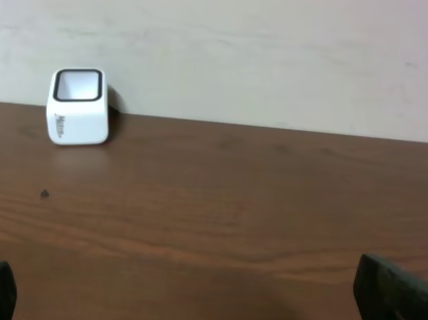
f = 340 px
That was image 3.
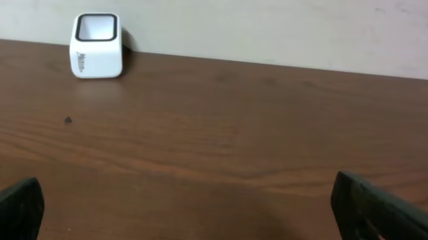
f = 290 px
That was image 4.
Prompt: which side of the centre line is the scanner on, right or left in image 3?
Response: left

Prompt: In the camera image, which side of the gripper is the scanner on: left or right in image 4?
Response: left

